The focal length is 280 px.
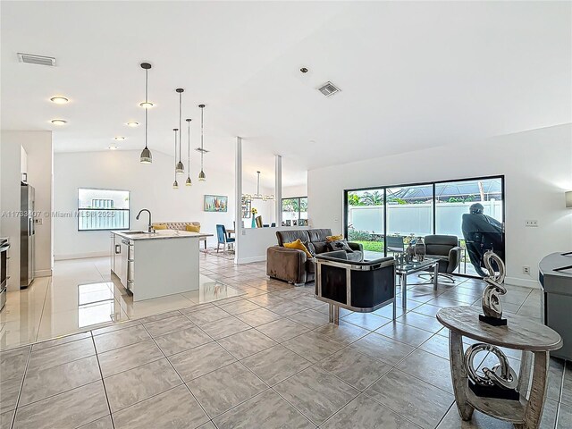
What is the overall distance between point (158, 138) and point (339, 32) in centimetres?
643

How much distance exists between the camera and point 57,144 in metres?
6.88

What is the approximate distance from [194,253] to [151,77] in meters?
2.72

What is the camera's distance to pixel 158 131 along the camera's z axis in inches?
277

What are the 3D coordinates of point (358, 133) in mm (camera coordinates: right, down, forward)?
(1563, -1736, 5906)

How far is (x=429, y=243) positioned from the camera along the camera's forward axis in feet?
19.0

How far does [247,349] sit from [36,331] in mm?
2403

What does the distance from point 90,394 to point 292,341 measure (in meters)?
1.68

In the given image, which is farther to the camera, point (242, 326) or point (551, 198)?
point (551, 198)

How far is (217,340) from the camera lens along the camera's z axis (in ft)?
9.23

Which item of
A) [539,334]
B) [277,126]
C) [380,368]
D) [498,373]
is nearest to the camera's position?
[539,334]

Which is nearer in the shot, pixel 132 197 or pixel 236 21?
pixel 236 21

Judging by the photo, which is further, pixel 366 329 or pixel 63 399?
pixel 366 329

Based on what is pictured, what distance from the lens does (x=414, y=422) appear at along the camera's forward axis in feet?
5.62

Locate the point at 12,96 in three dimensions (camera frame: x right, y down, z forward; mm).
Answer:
(-3797, -1647, 3828)

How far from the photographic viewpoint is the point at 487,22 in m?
2.81

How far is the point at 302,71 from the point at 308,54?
1.20 feet

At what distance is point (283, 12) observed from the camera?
2.76m

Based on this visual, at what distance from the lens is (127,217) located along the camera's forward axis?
30.0 ft

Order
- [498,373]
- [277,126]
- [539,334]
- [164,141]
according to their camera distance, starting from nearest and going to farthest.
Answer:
[539,334] → [498,373] → [277,126] → [164,141]

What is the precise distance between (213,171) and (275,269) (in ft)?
23.5

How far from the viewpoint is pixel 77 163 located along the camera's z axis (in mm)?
8234

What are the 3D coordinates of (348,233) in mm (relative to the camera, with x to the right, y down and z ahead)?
(1825, 564, 8086)
